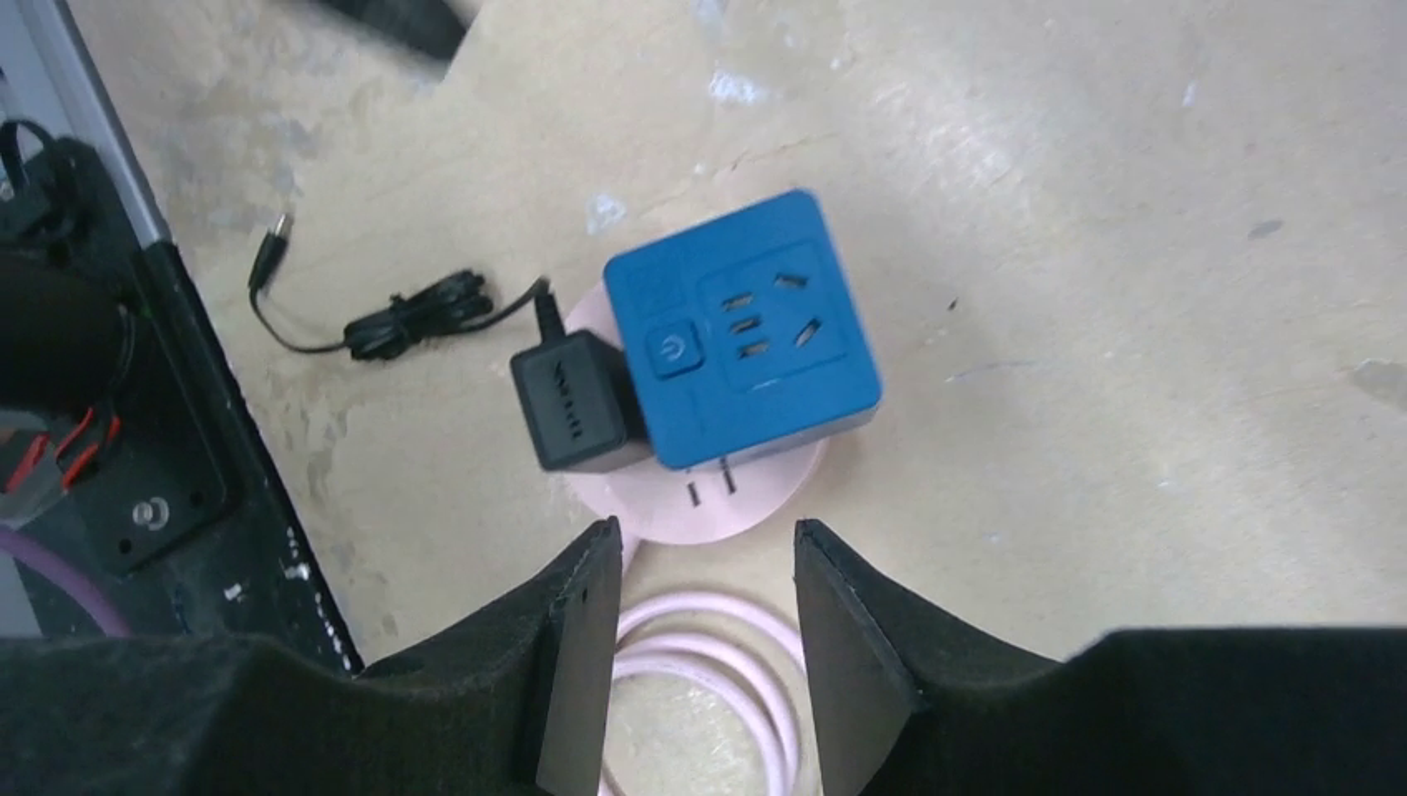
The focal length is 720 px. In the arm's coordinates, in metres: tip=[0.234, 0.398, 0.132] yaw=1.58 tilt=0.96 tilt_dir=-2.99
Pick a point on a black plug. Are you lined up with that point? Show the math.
Black plug: pixel (573, 407)
Going straight down, the gripper lands at: (763, 524)
Offset right in the picture ≈ -0.045 m
Offset up in the picture ≈ 0.033 m
Picture right, in the arm's axes = (cos(yaw), sin(yaw)) = (cos(1.58), sin(1.58)) = (-0.009, 1.000)
Picture up, in the arm's axes = (-sin(yaw), cos(yaw)) = (-1.000, -0.009)
Move = offset right × picture right + offset up × picture up = -0.045 × (-0.009, 1.000) + 0.033 × (-1.000, -0.009) = (-0.033, -0.045) m
Target = tip + move = (0.234, 0.398) + (-0.033, -0.045) = (0.201, 0.353) m
Distance to move = √((-0.033)² + (-0.045)²) = 0.056 m
Lined up (within 0.02 m)? 0.056 ≥ 0.02, so no
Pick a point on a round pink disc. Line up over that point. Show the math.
Round pink disc: pixel (714, 498)
Going straight down, the gripper lands at: (763, 524)
Offset right in the picture ≈ -0.017 m
Offset up in the picture ≈ 0.009 m
Picture right, in the arm's axes = (cos(yaw), sin(yaw)) = (cos(1.58), sin(1.58)) = (-0.009, 1.000)
Picture up, in the arm's axes = (-sin(yaw), cos(yaw)) = (-1.000, -0.009)
Move = offset right × picture right + offset up × picture up = -0.017 × (-0.009, 1.000) + 0.009 × (-1.000, -0.009) = (-0.009, -0.017) m
Target = tip + move = (0.234, 0.398) + (-0.009, -0.017) = (0.225, 0.381) m
Distance to move = √((-0.009)² + (-0.017)²) = 0.019 m
Lined up before moving (within 0.02 m)? 0.019 < 0.02, so yes
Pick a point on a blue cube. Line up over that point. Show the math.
Blue cube: pixel (747, 332)
Going straight down, the gripper lands at: (763, 524)
Offset right in the picture ≈ 0.004 m
Offset up in the picture ≈ 0.049 m
Picture right, in the arm's axes = (cos(yaw), sin(yaw)) = (cos(1.58), sin(1.58)) = (-0.009, 1.000)
Picture up, in the arm's axes = (-sin(yaw), cos(yaw)) = (-1.000, -0.009)
Move = offset right × picture right + offset up × picture up = 0.004 × (-0.009, 1.000) + 0.049 × (-1.000, -0.009) = (-0.049, 0.004) m
Target = tip + move = (0.234, 0.398) + (-0.049, 0.004) = (0.185, 0.402) m
Distance to move = √((-0.049)² + 0.004²) = 0.049 m
Lined up before moving (within 0.02 m)? 0.049 ≥ 0.02, so no
